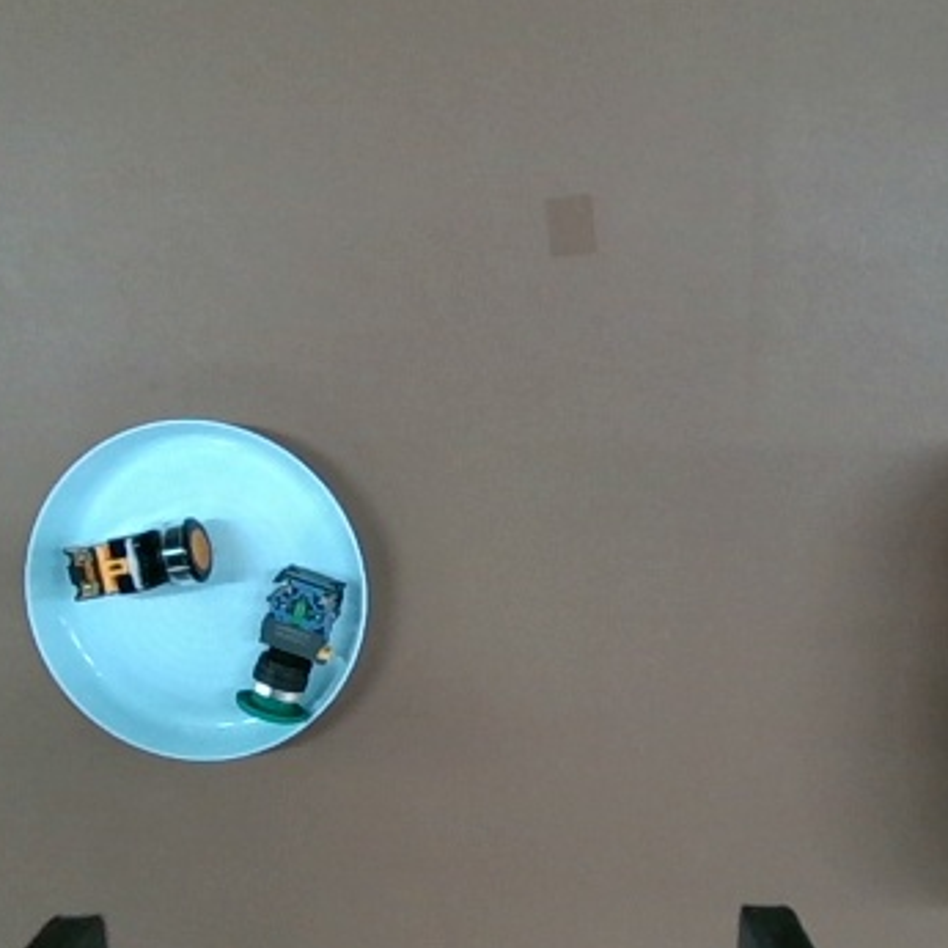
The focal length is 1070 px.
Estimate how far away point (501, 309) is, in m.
0.550
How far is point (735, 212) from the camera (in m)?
0.537
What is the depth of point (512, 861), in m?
0.591
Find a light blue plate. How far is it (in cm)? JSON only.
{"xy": [155, 660], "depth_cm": 58.5}
